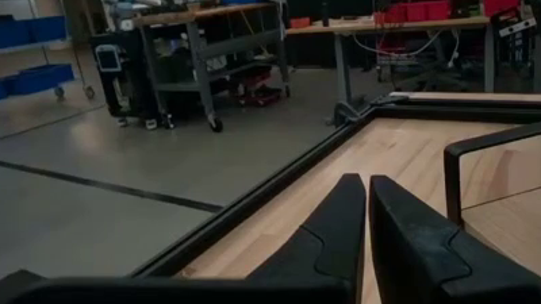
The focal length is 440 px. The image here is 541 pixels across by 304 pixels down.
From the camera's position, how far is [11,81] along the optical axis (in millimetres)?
5360

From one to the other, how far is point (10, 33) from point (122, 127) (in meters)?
1.997

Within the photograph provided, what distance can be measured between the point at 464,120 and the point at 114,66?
13.024ft

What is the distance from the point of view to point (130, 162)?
3.457m

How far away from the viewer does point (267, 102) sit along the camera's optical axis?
4.484 metres

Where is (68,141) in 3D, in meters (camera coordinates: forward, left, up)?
(4.272, 1.813, 0.109)

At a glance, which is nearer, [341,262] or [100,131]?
[341,262]

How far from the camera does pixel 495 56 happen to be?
2.897 meters

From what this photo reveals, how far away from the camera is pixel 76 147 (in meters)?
4.049

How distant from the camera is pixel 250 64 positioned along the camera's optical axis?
4.354 m

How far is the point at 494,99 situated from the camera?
0.782 meters

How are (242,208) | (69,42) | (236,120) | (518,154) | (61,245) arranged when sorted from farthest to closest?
(69,42) > (236,120) > (61,245) > (242,208) > (518,154)

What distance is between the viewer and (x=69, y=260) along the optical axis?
2282mm

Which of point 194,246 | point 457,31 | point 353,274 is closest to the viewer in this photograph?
point 353,274

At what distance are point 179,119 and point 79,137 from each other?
3.005ft

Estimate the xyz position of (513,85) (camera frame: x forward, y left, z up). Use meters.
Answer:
(2.985, -1.788, 0.484)

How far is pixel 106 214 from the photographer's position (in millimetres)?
2689

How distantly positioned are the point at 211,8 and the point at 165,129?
3.850ft

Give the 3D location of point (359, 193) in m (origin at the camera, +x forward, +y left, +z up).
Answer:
(0.092, -0.019, -0.009)

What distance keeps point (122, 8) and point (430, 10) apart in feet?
8.840

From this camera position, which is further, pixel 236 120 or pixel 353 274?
pixel 236 120

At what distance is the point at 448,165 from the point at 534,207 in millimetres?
48

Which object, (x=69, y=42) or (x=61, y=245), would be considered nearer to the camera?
(x=61, y=245)
